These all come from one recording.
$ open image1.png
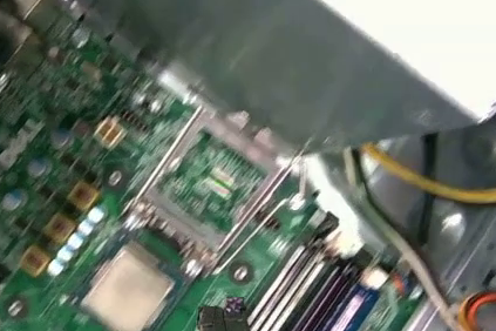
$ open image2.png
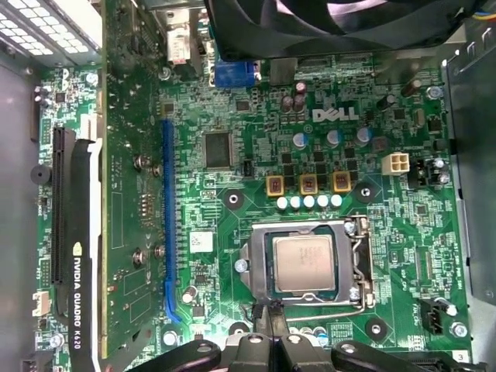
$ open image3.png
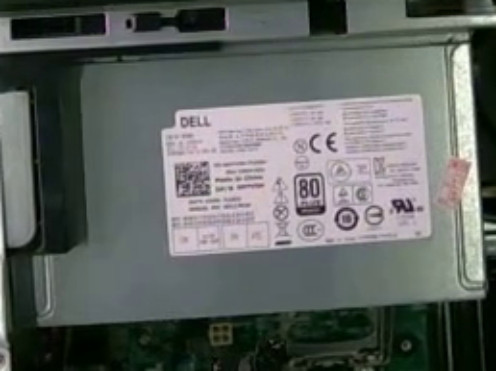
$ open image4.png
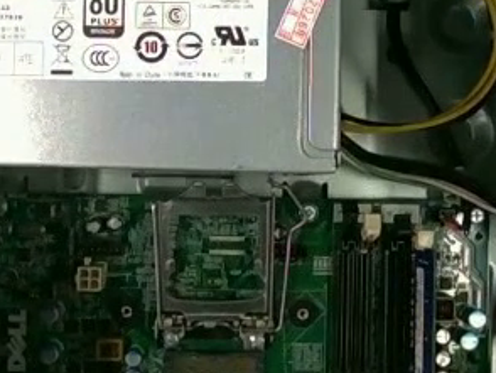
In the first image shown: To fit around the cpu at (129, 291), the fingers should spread 3.2 cm.
